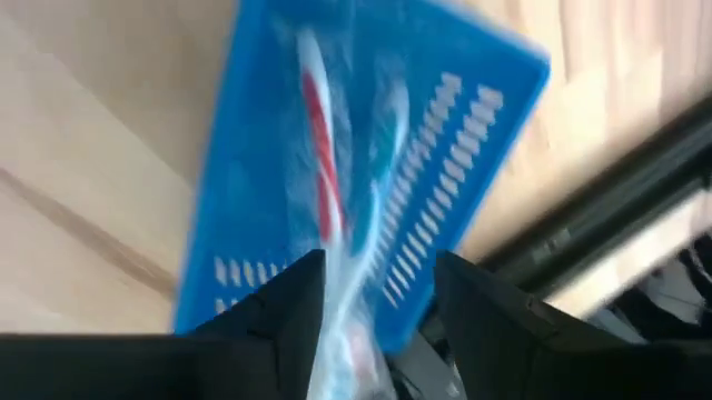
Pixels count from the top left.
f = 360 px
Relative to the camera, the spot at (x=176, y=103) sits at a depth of fifteen centimetres.
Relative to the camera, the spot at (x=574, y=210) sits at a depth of twenty-six centimetres.
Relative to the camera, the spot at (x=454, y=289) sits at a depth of nine centimetres.
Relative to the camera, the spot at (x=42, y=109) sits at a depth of thirteen centimetres.
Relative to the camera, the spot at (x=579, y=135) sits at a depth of twenty-four centimetres.
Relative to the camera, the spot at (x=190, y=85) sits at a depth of fifteen centimetres.
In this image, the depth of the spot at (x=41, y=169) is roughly fourteen centimetres.
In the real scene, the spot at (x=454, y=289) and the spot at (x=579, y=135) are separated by twenty-one centimetres, point to point.
